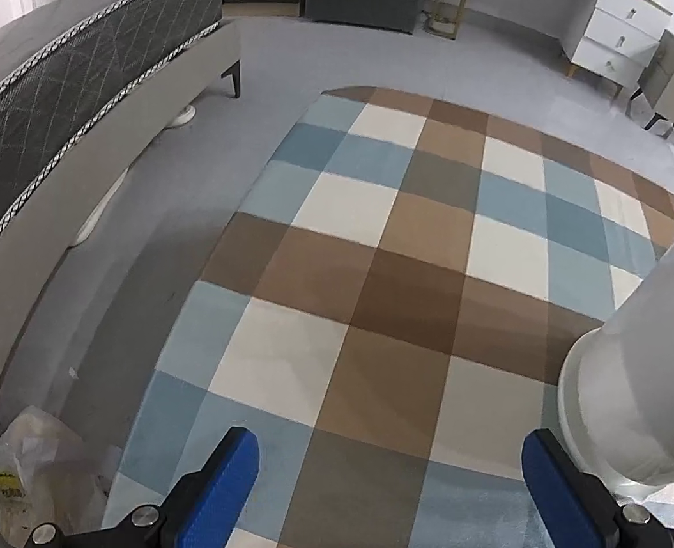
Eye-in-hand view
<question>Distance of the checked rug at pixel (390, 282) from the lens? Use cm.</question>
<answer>25.1 centimeters</answer>
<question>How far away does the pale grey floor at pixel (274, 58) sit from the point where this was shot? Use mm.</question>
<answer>1242 millimeters</answer>
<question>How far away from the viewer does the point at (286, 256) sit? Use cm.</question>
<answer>26.2 centimeters</answer>
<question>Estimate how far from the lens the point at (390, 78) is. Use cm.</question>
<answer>117.9 centimeters</answer>
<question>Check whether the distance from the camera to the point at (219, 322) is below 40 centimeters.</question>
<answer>yes</answer>
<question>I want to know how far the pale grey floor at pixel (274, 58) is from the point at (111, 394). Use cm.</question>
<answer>118.3 centimeters</answer>
